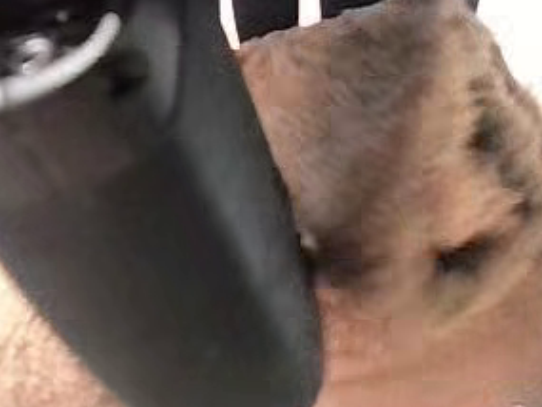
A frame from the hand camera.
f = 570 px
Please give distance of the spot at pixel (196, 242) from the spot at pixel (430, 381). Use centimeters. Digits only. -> 7.3
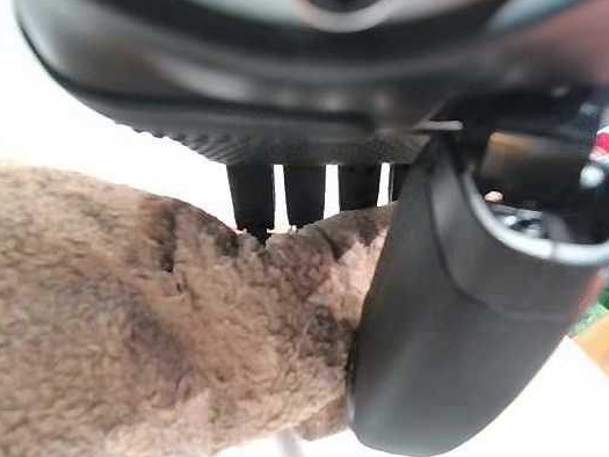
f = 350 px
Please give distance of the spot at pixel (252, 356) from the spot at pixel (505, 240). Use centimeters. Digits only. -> 6.0
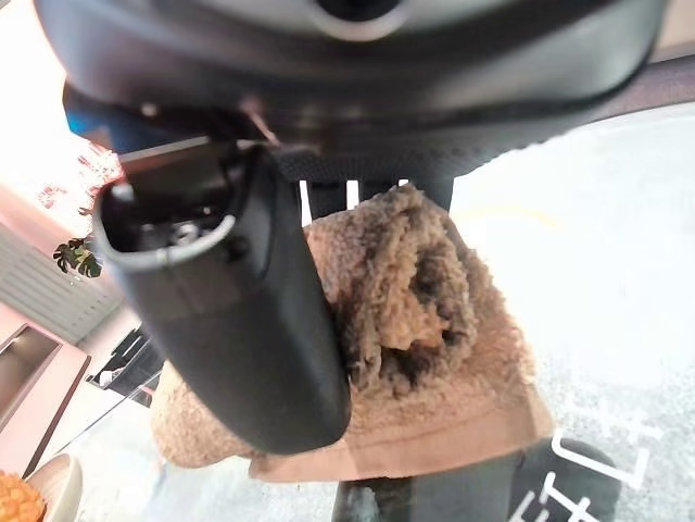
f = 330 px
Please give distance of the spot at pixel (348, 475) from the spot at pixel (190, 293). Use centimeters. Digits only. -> 12.9
